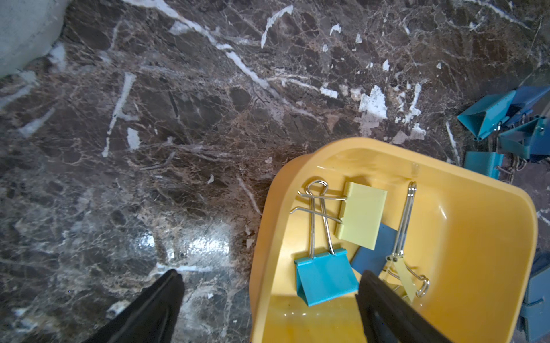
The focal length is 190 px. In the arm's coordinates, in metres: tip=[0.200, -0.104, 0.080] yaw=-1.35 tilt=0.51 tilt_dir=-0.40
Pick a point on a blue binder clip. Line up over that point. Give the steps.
Blue binder clip: at (484, 116)
Where the gripper would land: (269, 276)
Error right in the picture ≈ 0.266 m
Error up in the picture ≈ 0.097 m
Picture right, in the arm's axes = (cos(yaw), sin(yaw)) = (cos(-1.35), sin(-1.35)) = (0.219, -0.976)
Picture up, in the arm's axes = (-sin(yaw), cos(yaw)) = (0.976, 0.219)
Move = error right * picture right + error up * picture up = 0.266 * (0.219, -0.976) + 0.097 * (0.976, 0.219) = (0.153, -0.238) m
New position = tip + move = (0.200, -0.104) + (0.153, -0.238) = (0.353, -0.342) m
Length of the move = sqrt(0.153^2 + (-0.238)^2) = 0.283 m
Already lined up (within 0.02 m)? 0.283 >= 0.02, so no
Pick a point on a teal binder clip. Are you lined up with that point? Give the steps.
Teal binder clip: at (484, 163)
Where the gripper would land: (269, 276)
Error right in the picture ≈ 0.267 m
Error up in the picture ≈ 0.048 m
Picture right, in the arm's axes = (cos(yaw), sin(yaw)) = (cos(-1.35), sin(-1.35)) = (0.219, -0.976)
Picture up, in the arm's axes = (-sin(yaw), cos(yaw)) = (0.976, 0.219)
Move = error right * picture right + error up * picture up = 0.267 * (0.219, -0.976) + 0.048 * (0.976, 0.219) = (0.105, -0.250) m
New position = tip + move = (0.200, -0.104) + (0.105, -0.250) = (0.305, -0.354) m
Length of the move = sqrt(0.105^2 + (-0.250)^2) = 0.271 m
Lined up (within 0.02 m)? 0.271 >= 0.02, so no
